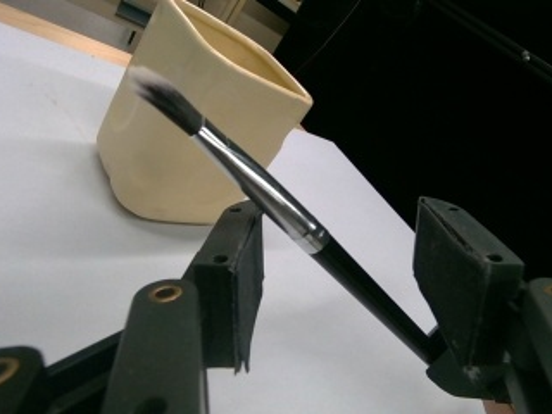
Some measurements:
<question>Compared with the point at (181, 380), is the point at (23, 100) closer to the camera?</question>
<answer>no</answer>
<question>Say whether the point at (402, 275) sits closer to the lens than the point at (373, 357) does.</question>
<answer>no</answer>
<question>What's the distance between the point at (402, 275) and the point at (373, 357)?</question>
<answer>16.1 centimeters</answer>
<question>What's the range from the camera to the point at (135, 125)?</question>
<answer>20.8 centimeters</answer>
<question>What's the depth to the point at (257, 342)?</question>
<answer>20.9 centimeters</answer>
